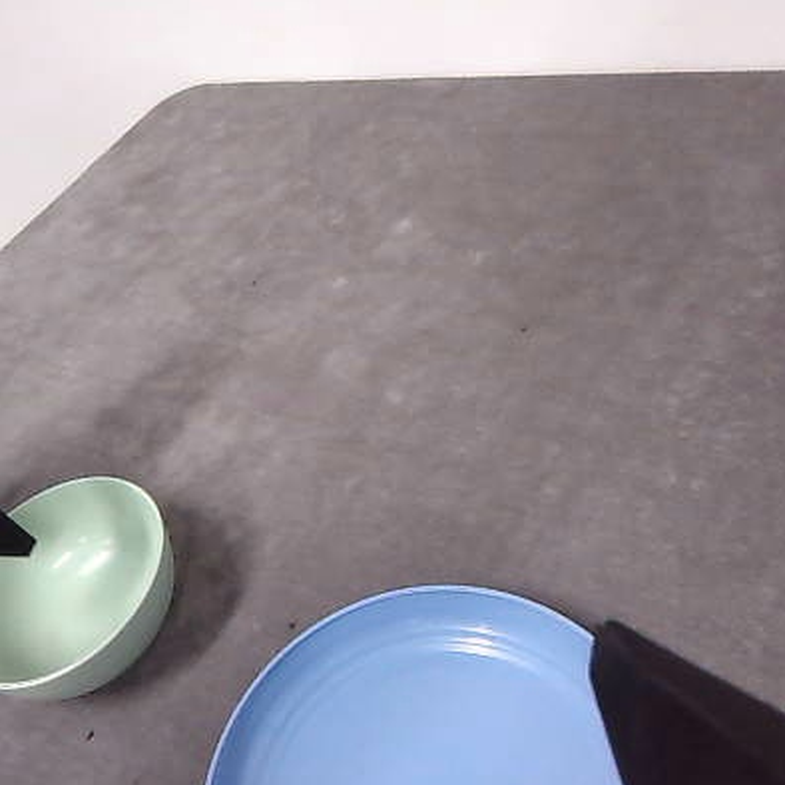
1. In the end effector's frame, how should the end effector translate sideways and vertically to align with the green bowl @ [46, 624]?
Left 0.133 metres, then down 0.228 metres
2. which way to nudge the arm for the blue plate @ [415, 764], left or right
Right
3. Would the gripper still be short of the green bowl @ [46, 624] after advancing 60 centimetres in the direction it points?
No
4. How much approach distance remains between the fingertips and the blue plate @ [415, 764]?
Approximately 0.214 metres
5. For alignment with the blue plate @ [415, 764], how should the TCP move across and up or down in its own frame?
Right 0.064 metres, then down 0.206 metres
